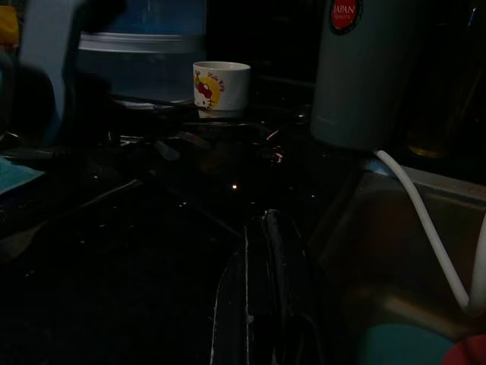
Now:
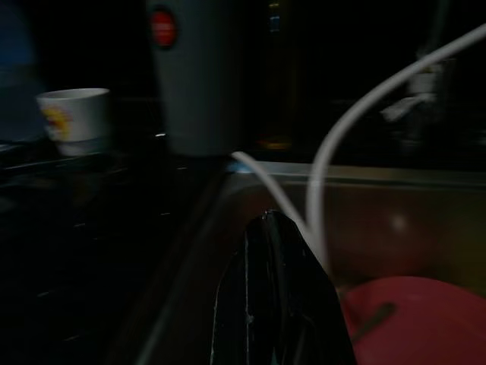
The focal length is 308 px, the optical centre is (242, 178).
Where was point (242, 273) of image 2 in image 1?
on the gripper
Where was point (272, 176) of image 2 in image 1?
[415, 184]
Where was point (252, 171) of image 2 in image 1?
[393, 175]
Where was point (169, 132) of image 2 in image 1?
[313, 117]
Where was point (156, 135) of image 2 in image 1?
[292, 118]
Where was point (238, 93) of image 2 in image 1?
[399, 89]
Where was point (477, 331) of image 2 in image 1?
out of view
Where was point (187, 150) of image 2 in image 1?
[328, 139]
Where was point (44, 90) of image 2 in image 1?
[202, 59]
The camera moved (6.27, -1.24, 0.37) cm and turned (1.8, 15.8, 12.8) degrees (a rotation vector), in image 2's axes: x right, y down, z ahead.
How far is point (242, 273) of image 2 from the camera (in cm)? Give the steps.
Same point in image 1: it moves with the camera, so can't triangulate
Depth by eye ~ 7.6 cm
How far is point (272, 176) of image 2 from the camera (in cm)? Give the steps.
Same point in image 1: (415, 184)
Lens distortion: small
Without the rotation = (415, 184) rotated by (-1.8, -15.8, -12.8) degrees = (315, 167)
Shift in x = 315 - 272 = 43 px
Pixels from centre = 315 - 242 = 73 px
Depth = (focal length * move right - pixels from centre * move ahead) / shift = (308 * 6.27 - 73 * 0.37) / 43 = (1931.16 - 27.01) / 43 = 1904.15 / 43 = 44.3 cm
